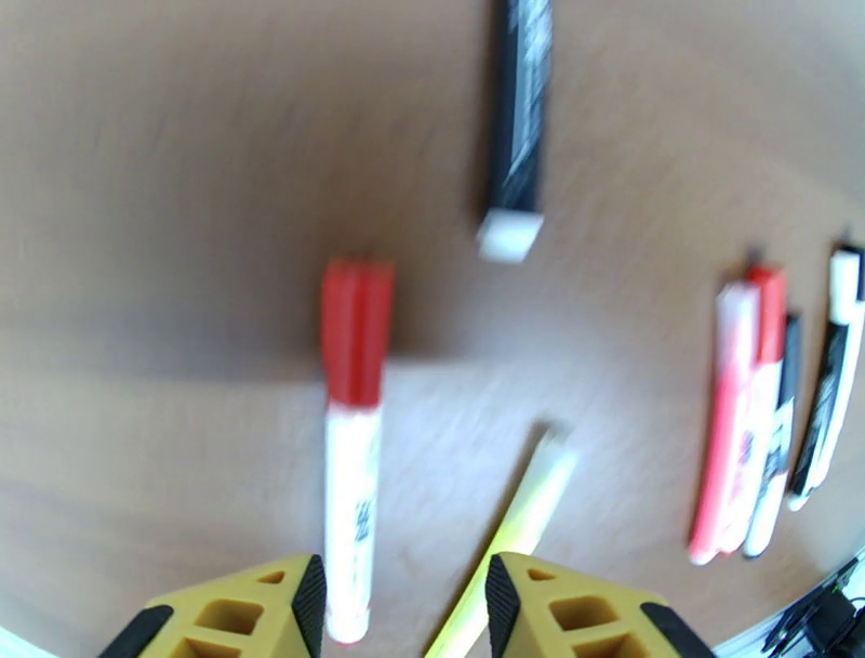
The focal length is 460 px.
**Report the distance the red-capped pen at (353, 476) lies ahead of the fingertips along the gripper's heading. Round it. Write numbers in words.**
four centimetres

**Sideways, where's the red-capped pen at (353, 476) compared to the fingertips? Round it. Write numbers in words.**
left by two centimetres

